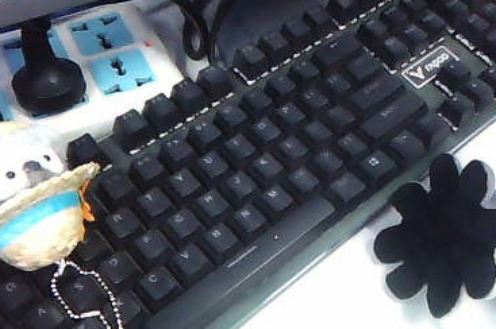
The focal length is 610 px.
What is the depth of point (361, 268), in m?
0.354
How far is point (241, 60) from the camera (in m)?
0.377
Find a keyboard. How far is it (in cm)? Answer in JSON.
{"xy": [238, 177], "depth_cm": 33.5}
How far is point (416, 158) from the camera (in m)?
0.360
